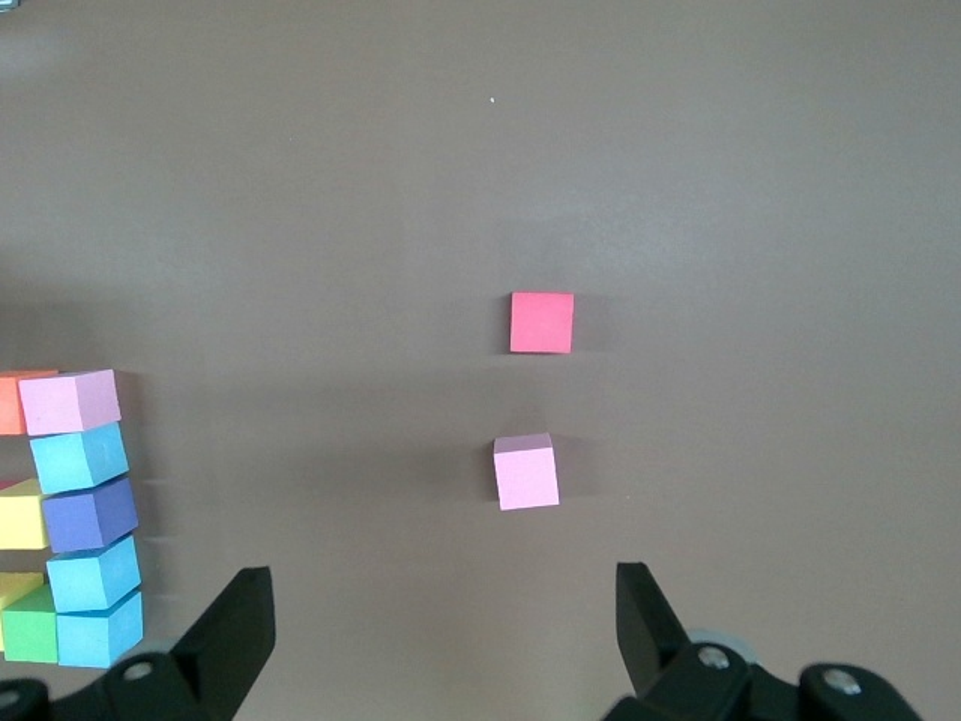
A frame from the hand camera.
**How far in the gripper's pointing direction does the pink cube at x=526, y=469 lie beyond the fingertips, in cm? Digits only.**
41.6

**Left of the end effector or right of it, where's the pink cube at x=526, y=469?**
right

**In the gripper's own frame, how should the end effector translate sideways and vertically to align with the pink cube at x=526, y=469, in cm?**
right: 5.7 / down: 9.7

